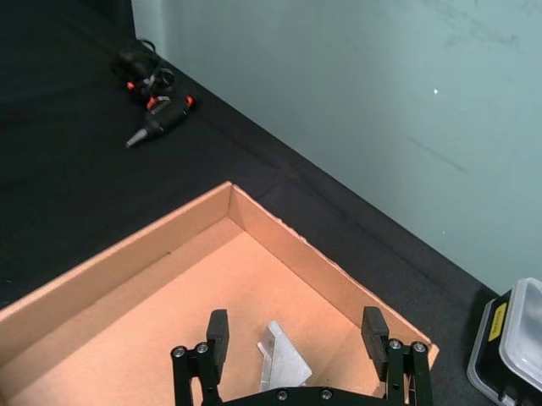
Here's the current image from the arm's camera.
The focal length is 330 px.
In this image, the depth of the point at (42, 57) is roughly forty-three centimetres.
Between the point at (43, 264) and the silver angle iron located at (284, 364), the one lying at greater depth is the point at (43, 264).
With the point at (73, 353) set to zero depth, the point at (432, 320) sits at seven centimetres.
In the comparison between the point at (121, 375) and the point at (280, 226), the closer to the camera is the point at (121, 375).
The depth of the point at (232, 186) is twenty-nine centimetres.
